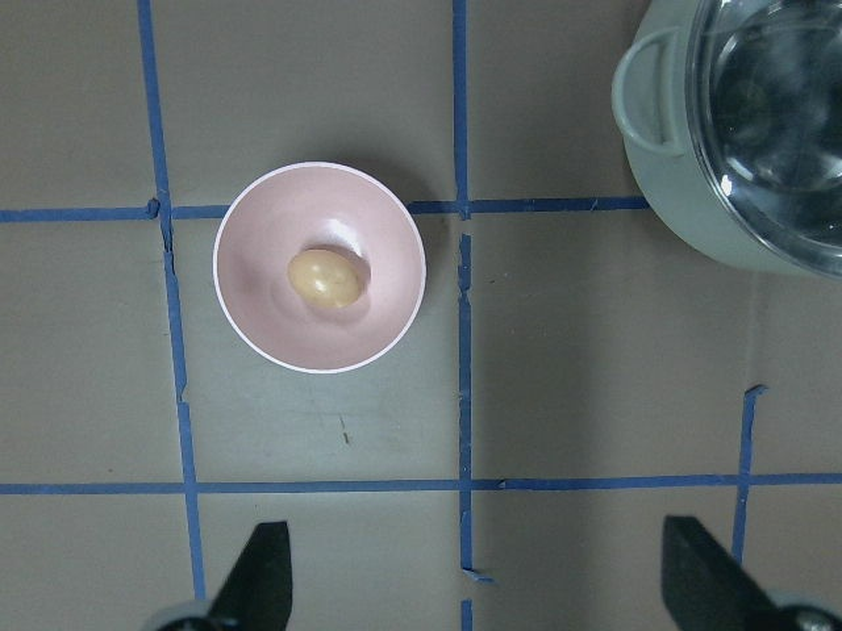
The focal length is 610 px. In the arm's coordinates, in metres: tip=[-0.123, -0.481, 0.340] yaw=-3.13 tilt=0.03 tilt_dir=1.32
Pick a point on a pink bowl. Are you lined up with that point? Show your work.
Pink bowl: at (303, 207)
Going straight down, the gripper lands at: (445, 329)
Gap right in the picture ≈ -0.108 m
Gap up in the picture ≈ 0.101 m
Picture right, in the arm's axes = (cos(yaw), sin(yaw)) = (cos(-3.13), sin(-3.13)) = (-1.000, -0.012)
Picture up, in the arm's axes = (-sin(yaw), cos(yaw)) = (0.012, -1.000)
Move = gap right × picture right + gap up × picture up = -0.108 × (-1.000, -0.012) + 0.101 × (0.012, -1.000) = (0.109, -0.100) m
Target = tip + move = (-0.123, -0.481) + (0.109, -0.100) = (-0.014, -0.581) m
Length of the move = √(0.109² + (-0.100)²) = 0.148 m
Lined up (within 0.02 m)? 0.148 ≥ 0.02, so no
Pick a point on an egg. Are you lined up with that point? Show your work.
Egg: at (322, 276)
Going straight down, the gripper lands at: (445, 329)
Gap right in the picture ≈ -0.091 m
Gap up in the picture ≈ 0.049 m
Picture right, in the arm's axes = (cos(yaw), sin(yaw)) = (cos(-3.13), sin(-3.13)) = (-1.000, -0.012)
Picture up, in the arm's axes = (-sin(yaw), cos(yaw)) = (0.012, -1.000)
Move = gap right × picture right + gap up × picture up = -0.091 × (-1.000, -0.012) + 0.049 × (0.012, -1.000) = (0.092, -0.048) m
Target = tip + move = (-0.123, -0.481) + (0.092, -0.048) = (-0.031, -0.529) m
Length of the move = √(0.092² + (-0.048)²) = 0.104 m
Lined up (within 0.02 m)? 0.104 ≥ 0.02, so no
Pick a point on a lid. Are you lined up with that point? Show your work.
Lid: at (765, 72)
Going straight down, the gripper lands at: (445, 329)
Gap right in the picture ≈ 0.224 m
Gap up in the picture ≈ 0.185 m
Picture right, in the arm's axes = (cos(yaw), sin(yaw)) = (cos(-3.13), sin(-3.13)) = (-1.000, -0.012)
Picture up, in the arm's axes = (-sin(yaw), cos(yaw)) = (0.012, -1.000)
Move = gap right × picture right + gap up × picture up = 0.224 × (-1.000, -0.012) + 0.185 × (0.012, -1.000) = (-0.222, -0.188) m
Target = tip + move = (-0.123, -0.481) + (-0.222, -0.188) = (-0.345, -0.669) m
Length of the move = √((-0.222)² + (-0.188)²) = 0.291 m
Lined up (within 0.02 m)? 0.291 ≥ 0.02, so no
